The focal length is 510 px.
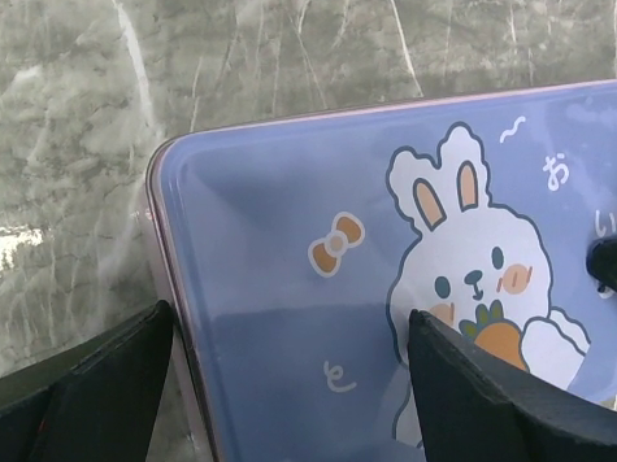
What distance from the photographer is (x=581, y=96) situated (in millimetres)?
183

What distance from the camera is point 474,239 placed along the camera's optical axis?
0.162 meters

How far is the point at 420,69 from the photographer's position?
0.716 ft

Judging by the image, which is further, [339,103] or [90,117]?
[339,103]

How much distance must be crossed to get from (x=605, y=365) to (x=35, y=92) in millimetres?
215

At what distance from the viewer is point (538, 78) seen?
248 mm

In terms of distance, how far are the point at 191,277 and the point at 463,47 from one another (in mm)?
171

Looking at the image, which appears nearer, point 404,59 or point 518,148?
point 518,148

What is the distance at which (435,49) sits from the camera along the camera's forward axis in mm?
222

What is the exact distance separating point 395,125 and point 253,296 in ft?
0.212

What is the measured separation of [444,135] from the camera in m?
0.157

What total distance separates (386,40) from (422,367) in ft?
0.460

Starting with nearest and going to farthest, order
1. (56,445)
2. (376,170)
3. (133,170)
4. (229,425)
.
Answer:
1. (56,445)
2. (229,425)
3. (376,170)
4. (133,170)

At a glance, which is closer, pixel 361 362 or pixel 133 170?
pixel 361 362

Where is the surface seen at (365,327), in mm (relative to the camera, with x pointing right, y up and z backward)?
(16, -27, -143)

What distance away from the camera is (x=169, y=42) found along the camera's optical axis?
0.175 m

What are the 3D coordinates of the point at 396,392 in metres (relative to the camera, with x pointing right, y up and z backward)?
(0.026, -0.047, -0.146)

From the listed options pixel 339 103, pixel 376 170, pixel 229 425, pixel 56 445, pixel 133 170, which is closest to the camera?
pixel 56 445

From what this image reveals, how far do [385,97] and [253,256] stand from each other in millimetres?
110

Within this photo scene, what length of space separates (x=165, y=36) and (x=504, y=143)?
0.388ft

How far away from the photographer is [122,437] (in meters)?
0.110

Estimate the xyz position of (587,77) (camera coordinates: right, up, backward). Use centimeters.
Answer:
(14.3, 7.9, -26.3)

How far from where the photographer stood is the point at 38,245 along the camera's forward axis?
0.154 metres
